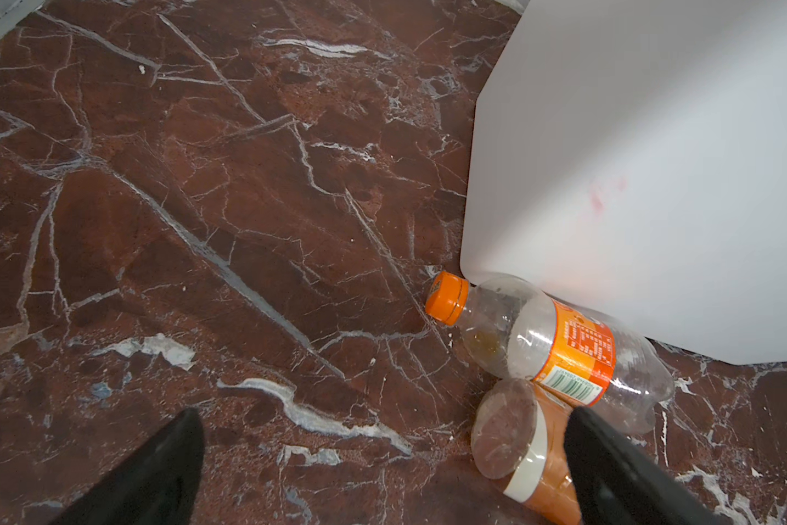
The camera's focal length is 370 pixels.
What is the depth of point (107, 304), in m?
0.228
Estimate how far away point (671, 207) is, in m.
0.162
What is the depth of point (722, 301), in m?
0.222
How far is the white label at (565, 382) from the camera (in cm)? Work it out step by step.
Physical size ≈ 3.3 cm
Opposite edges: (547, 374), (597, 397)
Size in pixels = √((597 − 547)² + (397 − 374)²) = 55 px
Depth = focal length × physical size / size in pixels = 370 × 3.3 / 55 = 22.2 cm
